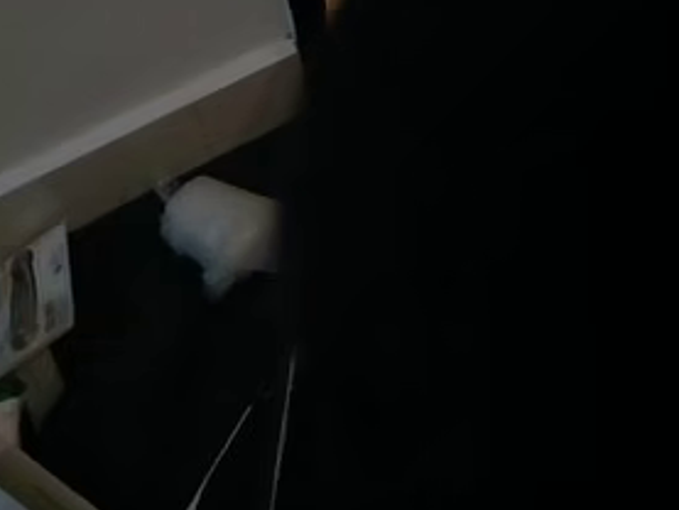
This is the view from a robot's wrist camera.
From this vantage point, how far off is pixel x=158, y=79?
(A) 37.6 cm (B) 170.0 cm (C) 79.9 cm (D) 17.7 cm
(C) 79.9 cm
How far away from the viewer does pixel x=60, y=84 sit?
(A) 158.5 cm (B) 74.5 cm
(B) 74.5 cm
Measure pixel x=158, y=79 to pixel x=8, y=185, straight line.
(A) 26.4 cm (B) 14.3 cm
(B) 14.3 cm
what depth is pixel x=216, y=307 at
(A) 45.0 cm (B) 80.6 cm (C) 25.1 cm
(B) 80.6 cm
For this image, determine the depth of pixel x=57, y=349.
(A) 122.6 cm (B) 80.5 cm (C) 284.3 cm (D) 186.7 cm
(B) 80.5 cm
